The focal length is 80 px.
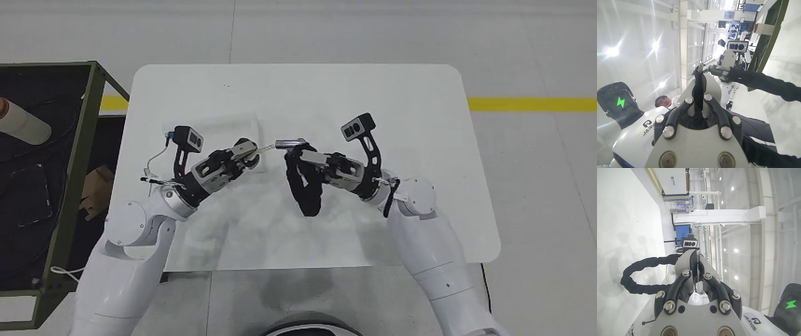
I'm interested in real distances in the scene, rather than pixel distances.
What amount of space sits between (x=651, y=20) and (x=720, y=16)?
4.05 m

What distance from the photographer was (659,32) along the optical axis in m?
3.93

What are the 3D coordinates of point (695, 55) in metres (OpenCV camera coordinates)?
(-0.299, -2.156, 6.491)

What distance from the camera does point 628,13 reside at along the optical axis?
270.0 centimetres

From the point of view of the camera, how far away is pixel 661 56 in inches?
170.76

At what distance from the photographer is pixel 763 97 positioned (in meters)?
0.39

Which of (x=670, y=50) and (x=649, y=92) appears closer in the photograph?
(x=649, y=92)

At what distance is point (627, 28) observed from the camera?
2839mm

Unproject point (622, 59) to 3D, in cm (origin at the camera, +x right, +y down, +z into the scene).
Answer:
(-319.2, -89.9, 299.2)

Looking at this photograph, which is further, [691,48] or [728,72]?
[691,48]

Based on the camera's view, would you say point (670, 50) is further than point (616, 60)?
Yes

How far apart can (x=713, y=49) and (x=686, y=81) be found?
4.04 meters

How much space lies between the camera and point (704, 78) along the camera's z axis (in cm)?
11.7

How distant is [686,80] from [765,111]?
5.77 meters

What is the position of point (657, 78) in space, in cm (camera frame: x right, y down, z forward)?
(-243.2, -16.9, 440.7)

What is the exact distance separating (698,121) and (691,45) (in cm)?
640.9

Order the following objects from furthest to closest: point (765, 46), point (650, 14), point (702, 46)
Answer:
1. point (702, 46)
2. point (650, 14)
3. point (765, 46)

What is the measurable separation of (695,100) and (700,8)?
23.890ft

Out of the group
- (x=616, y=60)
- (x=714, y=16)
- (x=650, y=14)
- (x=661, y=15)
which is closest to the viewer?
(x=616, y=60)

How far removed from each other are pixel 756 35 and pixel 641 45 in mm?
4433

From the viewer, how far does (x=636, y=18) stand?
297.5 centimetres

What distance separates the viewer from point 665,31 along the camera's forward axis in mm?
4184

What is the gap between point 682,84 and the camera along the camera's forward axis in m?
6.18
